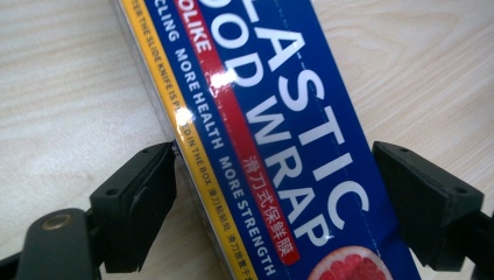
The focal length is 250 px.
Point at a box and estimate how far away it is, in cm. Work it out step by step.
Position in the image: (247, 90)
Endpoints: (189, 170), (352, 106)
Span in pixels = sqrt((352 - 189)**2 + (170 - 106)**2) = 175 px
True span ~ 5.2 cm
Distance from the camera = focal length * true span / span in pixels = 250 * 5.2 / 175 = 7.4 cm
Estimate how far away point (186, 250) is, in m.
0.110
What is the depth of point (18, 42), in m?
0.099
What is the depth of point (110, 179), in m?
0.067
